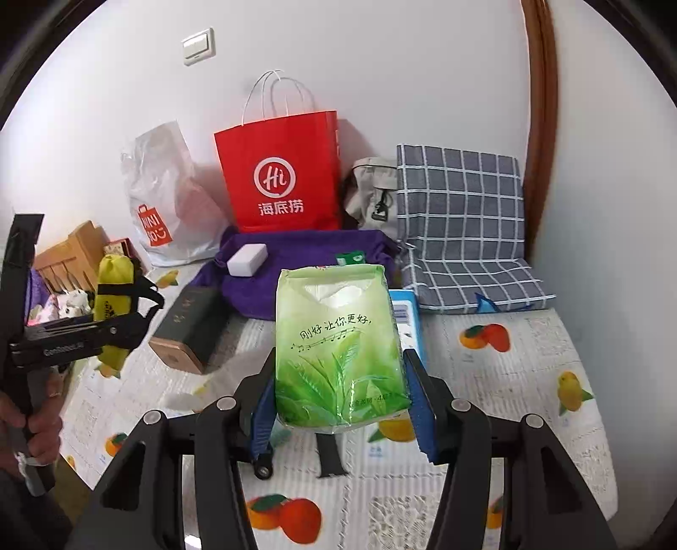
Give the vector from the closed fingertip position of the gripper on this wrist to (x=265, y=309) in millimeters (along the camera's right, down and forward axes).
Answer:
(-117, -3, 246)

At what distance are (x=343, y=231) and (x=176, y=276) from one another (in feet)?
1.26

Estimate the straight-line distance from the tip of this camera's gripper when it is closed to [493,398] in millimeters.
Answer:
245

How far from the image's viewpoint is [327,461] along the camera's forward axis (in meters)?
0.23

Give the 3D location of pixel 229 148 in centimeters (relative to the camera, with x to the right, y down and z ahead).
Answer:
(-22.3, -27.3, 42.3)

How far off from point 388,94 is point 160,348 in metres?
0.62

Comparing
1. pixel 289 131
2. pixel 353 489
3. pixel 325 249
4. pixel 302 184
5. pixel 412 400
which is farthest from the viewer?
pixel 325 249

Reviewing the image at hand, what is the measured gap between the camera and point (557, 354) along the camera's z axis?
11.33 inches

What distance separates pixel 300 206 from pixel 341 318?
17.26 inches

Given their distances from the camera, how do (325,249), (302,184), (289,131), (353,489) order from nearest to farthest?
(353,489) < (289,131) < (302,184) < (325,249)

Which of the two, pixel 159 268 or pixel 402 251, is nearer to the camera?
pixel 402 251

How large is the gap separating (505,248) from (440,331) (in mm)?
246

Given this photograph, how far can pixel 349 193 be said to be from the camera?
20.63 inches

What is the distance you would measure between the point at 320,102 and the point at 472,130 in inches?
13.82

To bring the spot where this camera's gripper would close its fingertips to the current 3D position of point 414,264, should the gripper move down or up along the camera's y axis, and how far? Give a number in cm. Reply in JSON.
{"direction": "up", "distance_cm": 7.4}

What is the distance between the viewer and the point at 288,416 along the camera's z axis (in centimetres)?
8.8

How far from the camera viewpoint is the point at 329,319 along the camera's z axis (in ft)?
0.35

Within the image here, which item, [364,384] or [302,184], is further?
[302,184]

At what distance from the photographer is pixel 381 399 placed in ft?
0.30

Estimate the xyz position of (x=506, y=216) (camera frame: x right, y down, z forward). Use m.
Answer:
(0.315, -0.138, 0.421)

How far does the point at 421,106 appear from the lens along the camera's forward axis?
450mm

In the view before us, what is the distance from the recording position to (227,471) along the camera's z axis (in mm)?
45

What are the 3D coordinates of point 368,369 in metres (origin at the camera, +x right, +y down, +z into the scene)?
(0.009, 0.031, 0.096)

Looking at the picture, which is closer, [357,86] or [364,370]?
[364,370]

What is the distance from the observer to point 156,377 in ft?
1.01

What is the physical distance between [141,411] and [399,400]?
38.0 cm

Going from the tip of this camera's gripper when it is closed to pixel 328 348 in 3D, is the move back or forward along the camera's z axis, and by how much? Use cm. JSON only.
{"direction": "back", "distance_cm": 2.9}
